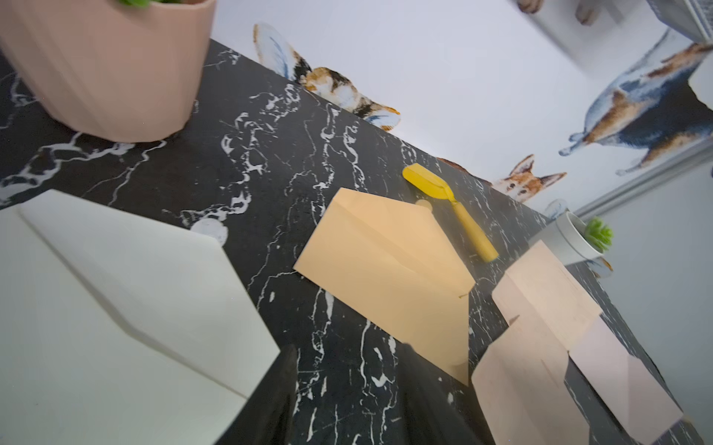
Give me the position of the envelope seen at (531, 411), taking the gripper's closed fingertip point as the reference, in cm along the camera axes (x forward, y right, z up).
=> 19.0, 21.0, -15.9
